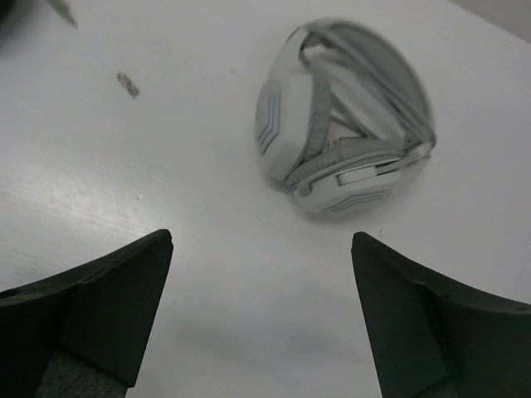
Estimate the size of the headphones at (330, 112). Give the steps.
Physical size ≈ 16.3 cm
Edge pixels: (276, 59), (399, 179)
Size in the image = √((399 − 276)² + (179 − 59)²) = 172 px
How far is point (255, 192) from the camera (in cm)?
35.0
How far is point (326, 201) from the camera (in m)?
0.282
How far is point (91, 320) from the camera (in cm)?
8.6
